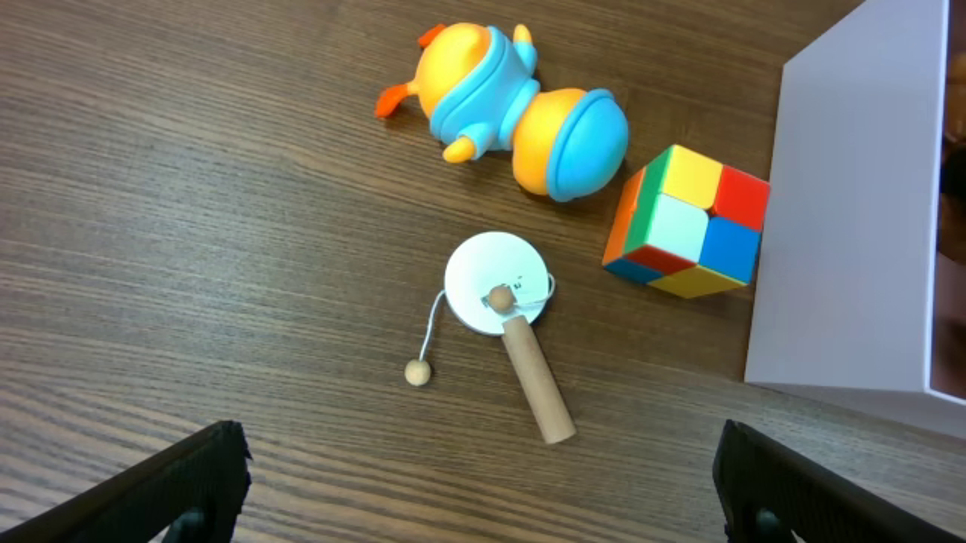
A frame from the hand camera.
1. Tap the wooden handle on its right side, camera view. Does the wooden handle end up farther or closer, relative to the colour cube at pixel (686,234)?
Farther
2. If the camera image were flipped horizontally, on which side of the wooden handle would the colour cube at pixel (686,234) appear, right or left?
Left
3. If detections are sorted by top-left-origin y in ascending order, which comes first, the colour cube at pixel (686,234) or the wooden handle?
The colour cube
